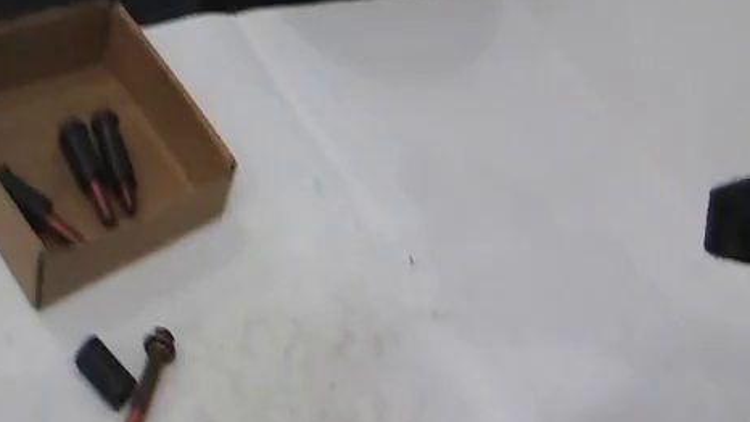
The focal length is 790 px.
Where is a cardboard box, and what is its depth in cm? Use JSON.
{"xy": [0, 86], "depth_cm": 46.1}
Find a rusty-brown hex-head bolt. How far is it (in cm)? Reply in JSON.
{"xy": [158, 345], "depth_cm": 40.3}
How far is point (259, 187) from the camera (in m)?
0.494
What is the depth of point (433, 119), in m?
0.581
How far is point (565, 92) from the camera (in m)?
0.652
